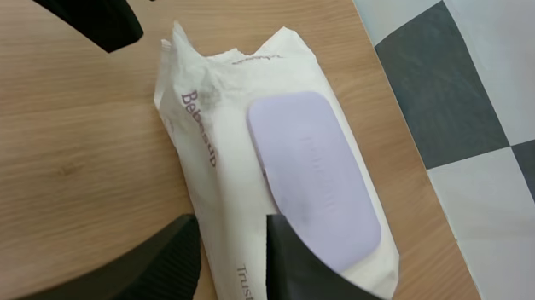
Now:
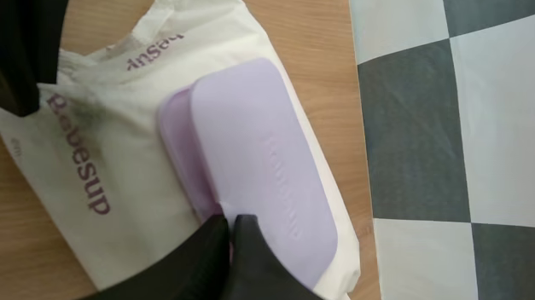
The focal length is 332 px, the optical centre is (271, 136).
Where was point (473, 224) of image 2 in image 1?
[512, 147]
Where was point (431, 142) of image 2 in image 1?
[455, 90]
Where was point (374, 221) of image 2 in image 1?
[427, 172]
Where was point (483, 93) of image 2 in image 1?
[485, 34]
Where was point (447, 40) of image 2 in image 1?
[441, 2]
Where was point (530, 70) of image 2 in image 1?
[517, 2]
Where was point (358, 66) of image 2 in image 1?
[375, 48]
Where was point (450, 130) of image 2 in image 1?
[468, 74]
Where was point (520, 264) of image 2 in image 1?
out of view
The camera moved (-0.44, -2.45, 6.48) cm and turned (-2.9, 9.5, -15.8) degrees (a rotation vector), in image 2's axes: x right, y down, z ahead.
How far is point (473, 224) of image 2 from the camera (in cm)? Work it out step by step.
Same point in image 1: (512, 147)
Lens distortion: small
With the camera's turn undone = (512, 147) rotated by (2.9, -9.5, 15.8) degrees = (428, 182)
Disparity in x = 428 − 473 = -45 px
Pixels from centre = 428 − 271 = 157 px
Depth = (focal length × move right − pixels from centre × move ahead) / disparity = (332 × (-0.44) − 157 × 6.48) / (-45) = (-146.08 − 1017.36) / (-45) = -1163.44 / (-45) = 25.9 cm
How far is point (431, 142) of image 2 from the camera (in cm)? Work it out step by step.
Same point in image 1: (455, 90)
Lens distortion: small
With the camera's turn undone = (455, 90) rotated by (2.9, -9.5, 15.8) degrees = (397, 118)
Disparity in x = 397 − 431 = -34 px
Pixels from centre = 397 − 271 = 126 px
Depth = (focal length × move right − pixels from centre × move ahead) / disparity = (332 × (-0.44) − 126 × 6.48) / (-34) = (-146.08 − 816.48) / (-34) = -962.56 / (-34) = 28.3 cm
